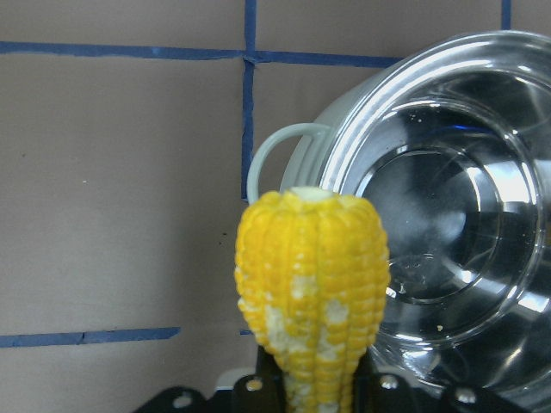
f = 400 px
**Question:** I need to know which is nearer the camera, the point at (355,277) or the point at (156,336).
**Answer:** the point at (355,277)

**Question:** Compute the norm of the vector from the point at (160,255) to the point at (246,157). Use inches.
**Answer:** 4.4 inches

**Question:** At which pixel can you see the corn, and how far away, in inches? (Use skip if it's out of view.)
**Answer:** (313,284), 4.8 inches

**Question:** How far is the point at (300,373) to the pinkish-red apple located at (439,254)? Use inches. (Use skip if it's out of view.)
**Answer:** skip

